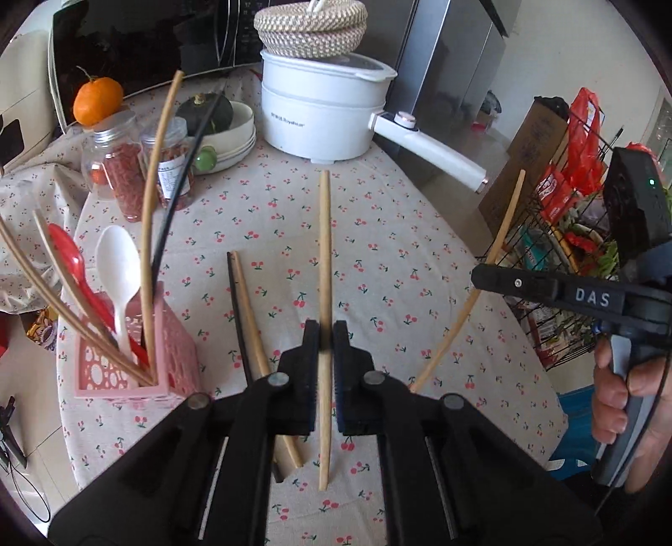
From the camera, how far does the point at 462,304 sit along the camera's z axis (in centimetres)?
30.1

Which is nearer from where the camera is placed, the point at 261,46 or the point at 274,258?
the point at 274,258

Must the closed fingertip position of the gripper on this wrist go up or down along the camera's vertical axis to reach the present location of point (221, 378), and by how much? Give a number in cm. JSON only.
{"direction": "down", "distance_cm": 7.1}

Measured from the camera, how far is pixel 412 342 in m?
0.262

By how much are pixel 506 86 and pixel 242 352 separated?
2918 mm

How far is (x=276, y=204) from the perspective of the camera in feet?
1.151

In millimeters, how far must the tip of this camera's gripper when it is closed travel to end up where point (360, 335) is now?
139

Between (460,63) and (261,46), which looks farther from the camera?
(460,63)

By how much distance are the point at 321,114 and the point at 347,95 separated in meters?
0.050

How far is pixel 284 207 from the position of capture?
35.0 cm

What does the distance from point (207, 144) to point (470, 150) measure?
6.241ft

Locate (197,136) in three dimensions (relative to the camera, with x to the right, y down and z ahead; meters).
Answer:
(-0.068, -0.068, 0.113)

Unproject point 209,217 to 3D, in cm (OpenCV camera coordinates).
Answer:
(-15.3, -6.2, 31.6)

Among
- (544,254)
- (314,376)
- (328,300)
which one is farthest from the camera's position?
(544,254)

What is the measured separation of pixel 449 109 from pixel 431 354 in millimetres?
746

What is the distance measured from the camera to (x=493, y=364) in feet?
0.820

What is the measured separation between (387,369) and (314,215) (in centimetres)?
22.0

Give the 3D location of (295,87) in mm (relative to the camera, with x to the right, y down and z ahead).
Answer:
(-42, -255, 310)

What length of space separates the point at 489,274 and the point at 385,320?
14.1 centimetres

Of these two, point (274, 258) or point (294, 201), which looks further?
point (294, 201)

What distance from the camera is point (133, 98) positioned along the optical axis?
0.321 metres

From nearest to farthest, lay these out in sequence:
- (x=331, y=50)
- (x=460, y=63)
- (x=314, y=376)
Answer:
(x=314, y=376) < (x=331, y=50) < (x=460, y=63)

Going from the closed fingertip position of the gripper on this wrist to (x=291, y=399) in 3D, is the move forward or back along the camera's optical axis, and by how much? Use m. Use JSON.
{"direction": "back", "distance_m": 0.059}

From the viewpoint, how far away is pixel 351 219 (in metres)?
0.360

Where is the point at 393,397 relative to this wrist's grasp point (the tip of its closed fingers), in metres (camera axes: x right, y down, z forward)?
(0.021, 0.005, -0.062)

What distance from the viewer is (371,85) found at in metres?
0.309

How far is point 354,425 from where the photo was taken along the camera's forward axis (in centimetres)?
6.6
